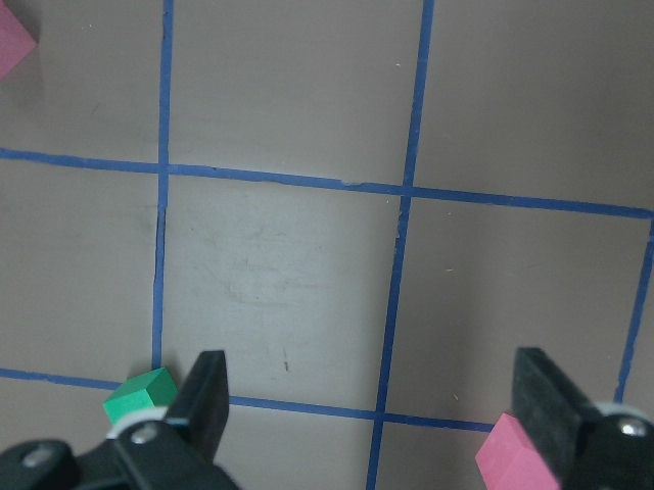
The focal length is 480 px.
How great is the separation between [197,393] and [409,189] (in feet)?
1.195

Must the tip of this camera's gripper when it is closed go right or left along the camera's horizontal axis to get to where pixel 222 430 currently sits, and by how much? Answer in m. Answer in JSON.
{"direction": "left", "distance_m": 0.044}

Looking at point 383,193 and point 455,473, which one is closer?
point 383,193

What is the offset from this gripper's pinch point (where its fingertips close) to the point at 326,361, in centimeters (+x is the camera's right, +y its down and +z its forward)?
(-2.1, 8.2, 32.9)

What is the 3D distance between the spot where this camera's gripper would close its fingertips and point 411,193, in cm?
31.5

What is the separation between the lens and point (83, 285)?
1.595 ft

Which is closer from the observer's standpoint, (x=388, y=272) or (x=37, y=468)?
(x=37, y=468)

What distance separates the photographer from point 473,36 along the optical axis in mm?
430

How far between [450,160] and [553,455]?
36.2 centimetres

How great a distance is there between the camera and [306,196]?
46.1 centimetres

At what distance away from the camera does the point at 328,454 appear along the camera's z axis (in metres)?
0.505

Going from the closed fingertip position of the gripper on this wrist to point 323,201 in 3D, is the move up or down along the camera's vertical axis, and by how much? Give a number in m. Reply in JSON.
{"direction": "up", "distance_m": 0.079}

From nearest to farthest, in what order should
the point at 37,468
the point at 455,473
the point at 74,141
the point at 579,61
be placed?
the point at 37,468 < the point at 579,61 < the point at 74,141 < the point at 455,473

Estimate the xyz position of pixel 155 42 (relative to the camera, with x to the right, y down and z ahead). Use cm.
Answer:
(-16.7, -18.7, 44.3)

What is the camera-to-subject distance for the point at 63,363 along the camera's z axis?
50.2cm

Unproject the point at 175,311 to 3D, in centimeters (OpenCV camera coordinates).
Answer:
(-16.3, 6.9, 48.6)

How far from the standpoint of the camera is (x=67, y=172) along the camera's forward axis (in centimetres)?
46.7

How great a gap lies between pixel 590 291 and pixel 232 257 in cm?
35.1

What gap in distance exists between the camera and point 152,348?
1.622ft

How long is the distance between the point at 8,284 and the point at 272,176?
297 millimetres

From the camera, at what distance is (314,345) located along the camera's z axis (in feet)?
1.594

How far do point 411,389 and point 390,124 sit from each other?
0.872 feet

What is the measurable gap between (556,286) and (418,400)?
0.178 meters

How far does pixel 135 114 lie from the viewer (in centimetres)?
45.5

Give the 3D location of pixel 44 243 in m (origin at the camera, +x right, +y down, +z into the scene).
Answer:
(-0.293, 0.000, 0.480)

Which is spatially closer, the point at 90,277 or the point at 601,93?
the point at 601,93

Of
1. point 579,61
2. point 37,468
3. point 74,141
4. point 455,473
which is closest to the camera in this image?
point 37,468
